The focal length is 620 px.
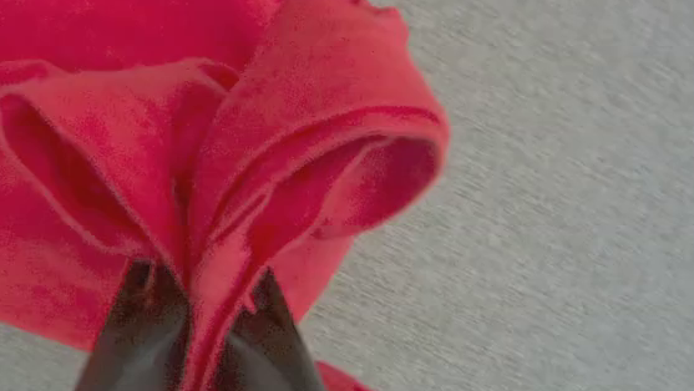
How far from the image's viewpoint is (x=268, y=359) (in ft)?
0.25

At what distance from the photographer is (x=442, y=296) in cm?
21.3

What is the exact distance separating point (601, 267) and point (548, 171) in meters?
0.04

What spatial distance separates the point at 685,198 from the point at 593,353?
2.39 inches

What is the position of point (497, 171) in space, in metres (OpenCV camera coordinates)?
(0.046, -0.008, 0.214)

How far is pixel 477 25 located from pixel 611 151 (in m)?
0.06

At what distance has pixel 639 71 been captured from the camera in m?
0.23

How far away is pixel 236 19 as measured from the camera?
16.6cm

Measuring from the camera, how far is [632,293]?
24.0 centimetres

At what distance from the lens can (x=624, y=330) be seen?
241 mm

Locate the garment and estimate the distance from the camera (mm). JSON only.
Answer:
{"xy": [76, 3], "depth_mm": 153}

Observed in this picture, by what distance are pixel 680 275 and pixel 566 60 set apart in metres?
0.09

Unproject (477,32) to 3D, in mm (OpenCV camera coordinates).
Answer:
(39, -50, 205)

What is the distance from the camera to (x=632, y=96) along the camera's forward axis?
22.9 centimetres

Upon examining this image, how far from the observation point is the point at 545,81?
0.22 meters
